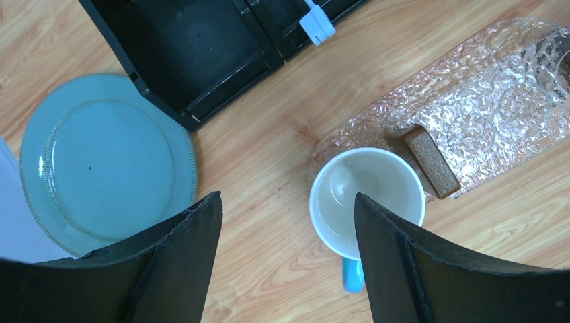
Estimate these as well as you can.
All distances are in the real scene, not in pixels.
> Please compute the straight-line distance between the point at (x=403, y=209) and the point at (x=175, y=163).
I'd say 240 millimetres.
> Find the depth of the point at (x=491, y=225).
300 millimetres.
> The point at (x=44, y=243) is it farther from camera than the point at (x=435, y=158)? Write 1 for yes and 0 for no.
1
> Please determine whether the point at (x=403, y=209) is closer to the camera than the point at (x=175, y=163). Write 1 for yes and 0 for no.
1
